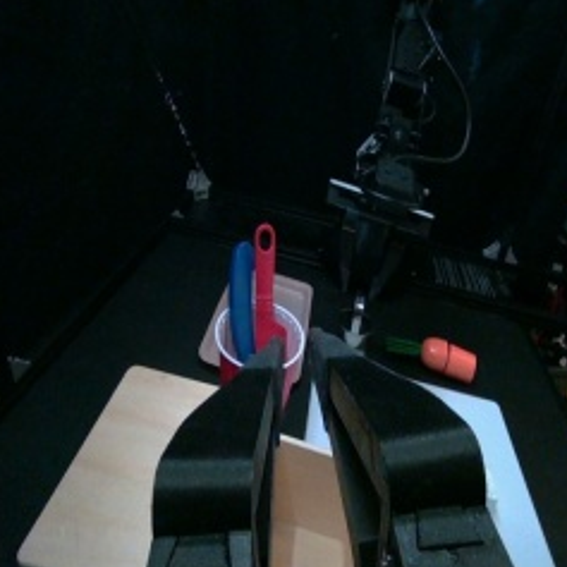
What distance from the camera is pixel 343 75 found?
2.482 ft

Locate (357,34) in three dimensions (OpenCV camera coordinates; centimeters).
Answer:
(14.4, -36.2, 72.6)

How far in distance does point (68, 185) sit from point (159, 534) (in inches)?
20.44

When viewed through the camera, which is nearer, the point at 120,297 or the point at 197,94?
the point at 120,297

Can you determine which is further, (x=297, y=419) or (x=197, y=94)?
(x=197, y=94)

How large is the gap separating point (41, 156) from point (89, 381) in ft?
0.70

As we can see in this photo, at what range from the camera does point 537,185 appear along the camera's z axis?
76.6 cm

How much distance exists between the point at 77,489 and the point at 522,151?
0.87 m

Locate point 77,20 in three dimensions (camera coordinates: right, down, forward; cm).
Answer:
(-25.9, -24.9, 47.5)

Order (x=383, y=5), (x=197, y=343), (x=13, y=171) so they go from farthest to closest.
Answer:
(x=383, y=5) > (x=197, y=343) > (x=13, y=171)

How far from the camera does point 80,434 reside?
1.379 feet

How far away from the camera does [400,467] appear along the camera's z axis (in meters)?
0.07

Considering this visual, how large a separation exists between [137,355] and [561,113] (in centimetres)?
83.0

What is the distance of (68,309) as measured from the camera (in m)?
0.53

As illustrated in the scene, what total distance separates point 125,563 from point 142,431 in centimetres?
7.8

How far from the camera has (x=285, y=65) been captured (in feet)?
2.53

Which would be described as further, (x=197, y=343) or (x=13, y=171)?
(x=197, y=343)

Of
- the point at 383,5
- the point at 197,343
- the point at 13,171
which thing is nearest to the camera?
the point at 13,171

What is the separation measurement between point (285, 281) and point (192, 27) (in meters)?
0.44

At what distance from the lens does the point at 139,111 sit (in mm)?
628

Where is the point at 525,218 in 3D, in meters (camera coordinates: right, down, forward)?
(0.519, -0.104, 0.790)

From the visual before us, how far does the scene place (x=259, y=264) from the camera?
0.41 metres

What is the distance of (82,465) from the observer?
0.27 meters
